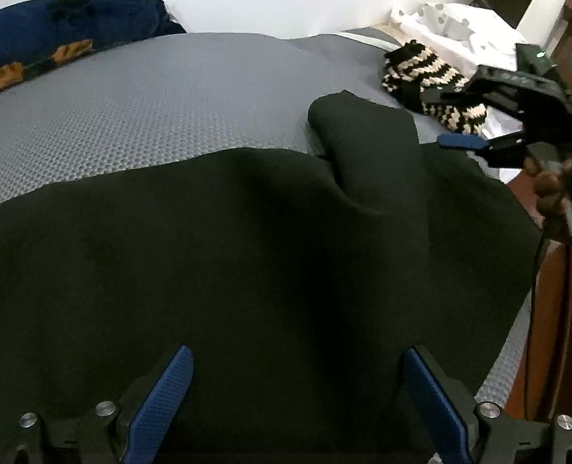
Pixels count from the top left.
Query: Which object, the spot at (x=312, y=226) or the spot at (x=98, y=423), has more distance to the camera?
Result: The spot at (x=312, y=226) sits farther back.
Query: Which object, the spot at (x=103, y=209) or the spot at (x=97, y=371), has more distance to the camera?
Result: The spot at (x=103, y=209) sits farther back.
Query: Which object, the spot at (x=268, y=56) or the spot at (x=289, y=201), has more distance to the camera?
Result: The spot at (x=268, y=56) sits farther back.
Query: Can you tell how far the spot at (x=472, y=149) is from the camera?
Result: Approximately 253 mm.
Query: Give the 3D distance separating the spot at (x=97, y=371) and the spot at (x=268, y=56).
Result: Approximately 437 mm.
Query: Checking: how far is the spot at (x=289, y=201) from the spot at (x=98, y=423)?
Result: Roughly 133 mm.
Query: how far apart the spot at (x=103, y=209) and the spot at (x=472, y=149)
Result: Looks like 311 mm.
